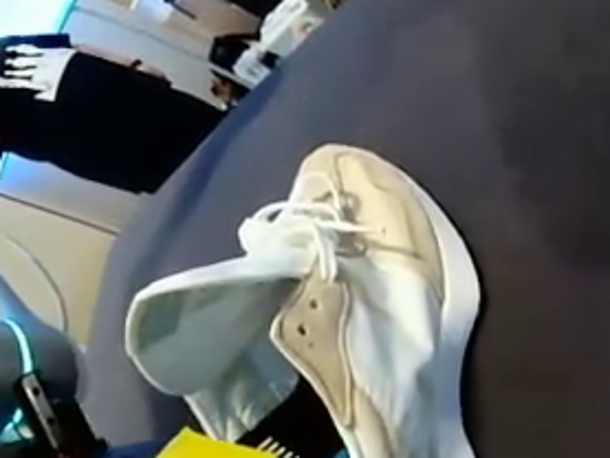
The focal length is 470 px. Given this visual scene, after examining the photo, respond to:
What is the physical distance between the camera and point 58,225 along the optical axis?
202.2 centimetres

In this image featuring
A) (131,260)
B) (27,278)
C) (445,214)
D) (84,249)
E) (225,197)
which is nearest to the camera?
(445,214)

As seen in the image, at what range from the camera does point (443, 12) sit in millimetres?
351

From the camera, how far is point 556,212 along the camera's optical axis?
0.710 ft

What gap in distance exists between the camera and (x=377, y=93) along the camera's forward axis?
38.7cm

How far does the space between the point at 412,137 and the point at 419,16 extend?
0.444 feet

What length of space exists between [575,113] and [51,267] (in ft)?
7.26

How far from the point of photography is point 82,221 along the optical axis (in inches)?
82.89

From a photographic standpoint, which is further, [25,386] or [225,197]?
[225,197]

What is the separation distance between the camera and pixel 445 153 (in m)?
0.30

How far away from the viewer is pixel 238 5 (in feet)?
8.36

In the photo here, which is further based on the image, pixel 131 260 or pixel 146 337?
pixel 131 260

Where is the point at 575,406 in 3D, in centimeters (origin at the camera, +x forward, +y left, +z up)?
(16.9, -12.2, -6.7)

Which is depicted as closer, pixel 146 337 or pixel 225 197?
pixel 146 337

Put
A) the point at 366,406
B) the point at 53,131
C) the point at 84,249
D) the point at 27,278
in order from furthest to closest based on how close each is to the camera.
the point at 84,249, the point at 27,278, the point at 53,131, the point at 366,406

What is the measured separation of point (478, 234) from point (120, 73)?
124.5cm

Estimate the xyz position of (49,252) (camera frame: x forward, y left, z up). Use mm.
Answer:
(1977, 1200, -73)

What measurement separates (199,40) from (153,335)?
3.12 m

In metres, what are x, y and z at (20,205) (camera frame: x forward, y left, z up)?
(1.921, 1.322, 0.164)

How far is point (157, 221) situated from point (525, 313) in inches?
26.73

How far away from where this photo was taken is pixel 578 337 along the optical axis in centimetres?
18.2

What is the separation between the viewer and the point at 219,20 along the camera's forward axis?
2855 mm

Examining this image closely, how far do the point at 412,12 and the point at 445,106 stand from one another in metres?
0.14
